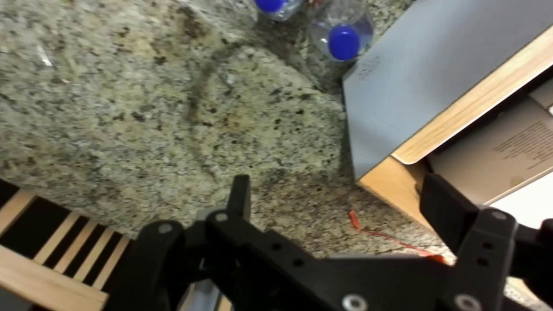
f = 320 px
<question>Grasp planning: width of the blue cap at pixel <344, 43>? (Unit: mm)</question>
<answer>29 millimeters</answer>
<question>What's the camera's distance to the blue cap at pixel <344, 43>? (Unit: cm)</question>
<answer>30.6 centimeters</answer>
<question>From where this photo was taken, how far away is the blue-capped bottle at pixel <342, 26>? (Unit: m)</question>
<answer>0.307 meters</answer>
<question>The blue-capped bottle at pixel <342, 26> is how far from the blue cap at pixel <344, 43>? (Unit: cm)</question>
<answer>1.7 centimeters</answer>
